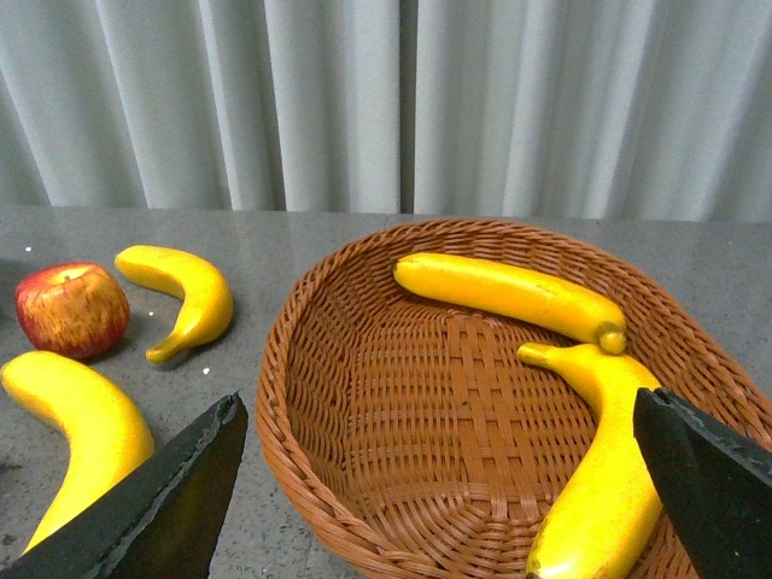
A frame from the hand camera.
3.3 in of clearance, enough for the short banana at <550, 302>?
Yes.
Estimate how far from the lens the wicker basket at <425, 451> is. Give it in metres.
Roughly 0.275 m.
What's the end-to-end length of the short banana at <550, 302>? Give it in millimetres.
It's 177 mm long.
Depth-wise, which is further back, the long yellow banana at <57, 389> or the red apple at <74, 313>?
The red apple is further.
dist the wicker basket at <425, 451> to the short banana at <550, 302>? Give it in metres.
They're about 0.144 m apart.
